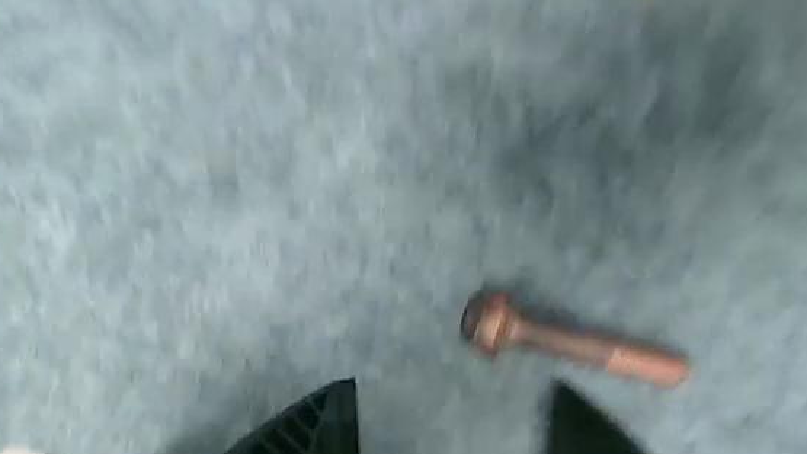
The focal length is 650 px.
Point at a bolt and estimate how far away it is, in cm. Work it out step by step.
Position in the image: (573, 344)
Edges: (462, 313), (672, 386)
Apparent span = √((672 − 462)² + (386 − 313)²) = 222 px
Actual span ≈ 7.2 cm
Distance = focal length × actual span / apparent span = 650 × 7.2 / 222 = 21.1 cm
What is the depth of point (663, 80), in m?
0.176
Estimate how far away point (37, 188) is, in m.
0.179
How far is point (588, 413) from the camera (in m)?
0.113
